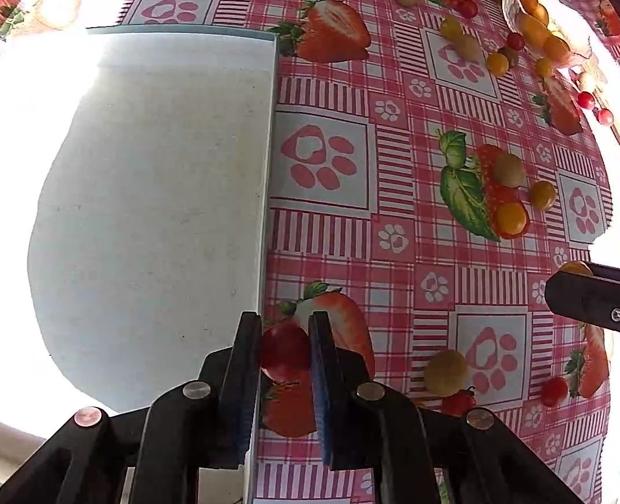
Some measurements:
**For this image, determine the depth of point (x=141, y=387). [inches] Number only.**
6.5

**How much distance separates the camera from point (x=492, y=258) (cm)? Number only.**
22.4

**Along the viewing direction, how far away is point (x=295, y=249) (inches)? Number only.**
7.9

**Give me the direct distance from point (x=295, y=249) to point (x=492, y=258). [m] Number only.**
0.137

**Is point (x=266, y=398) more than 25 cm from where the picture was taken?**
nope

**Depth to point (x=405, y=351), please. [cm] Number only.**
20.0

